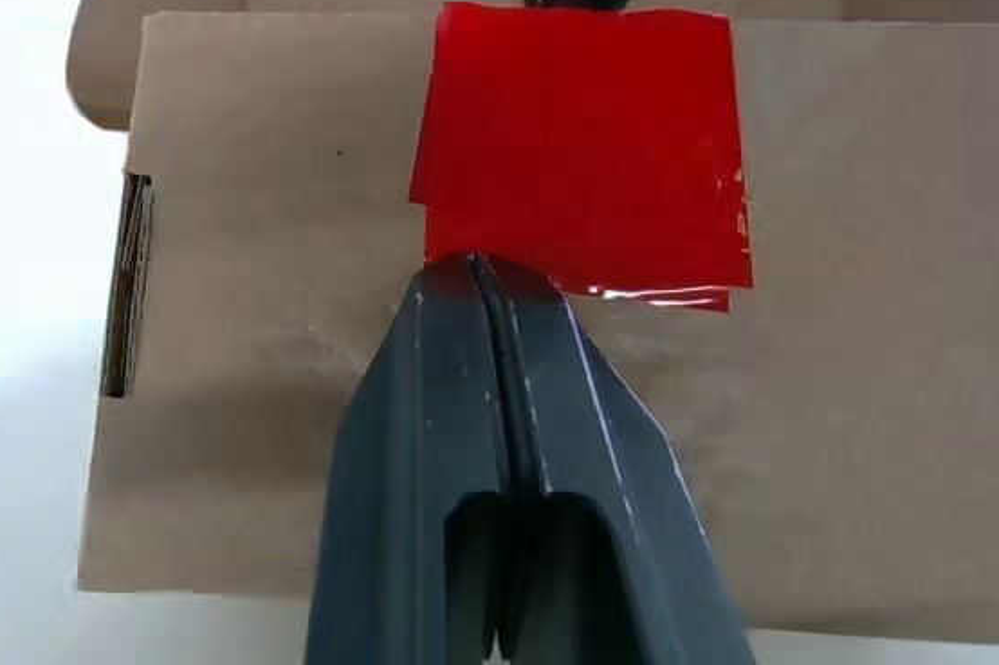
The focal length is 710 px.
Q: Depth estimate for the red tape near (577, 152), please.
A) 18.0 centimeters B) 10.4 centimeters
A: B
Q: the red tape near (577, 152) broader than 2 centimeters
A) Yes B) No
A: A
